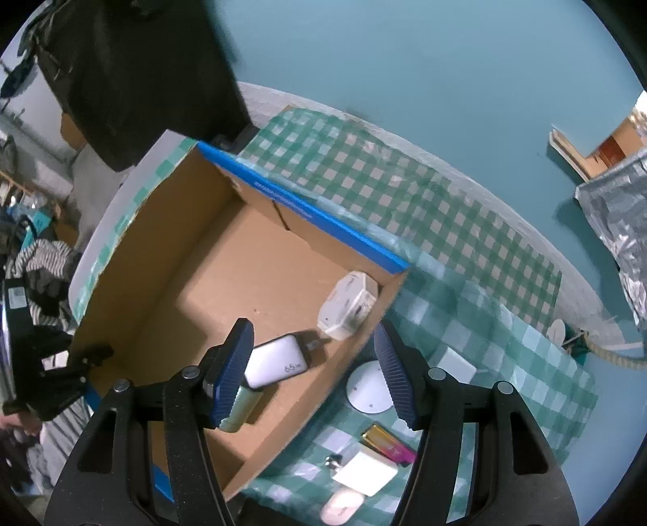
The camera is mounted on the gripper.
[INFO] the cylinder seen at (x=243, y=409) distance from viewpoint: 21.4 cm
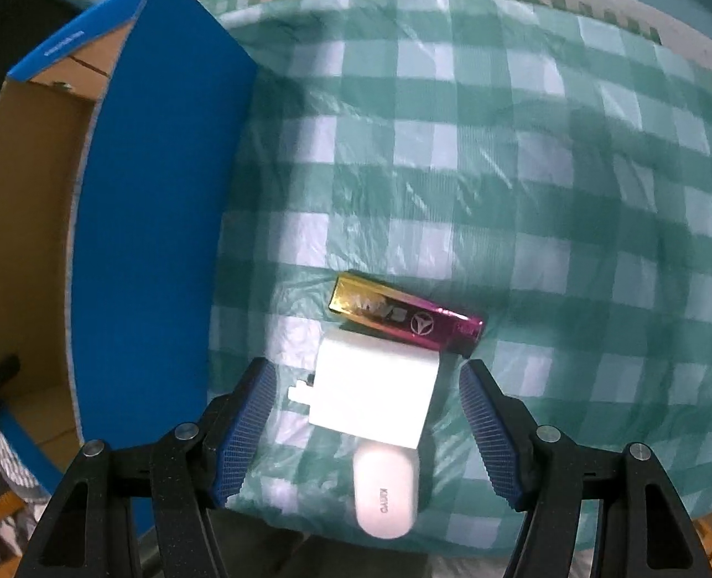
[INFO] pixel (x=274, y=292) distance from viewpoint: 19.6 cm
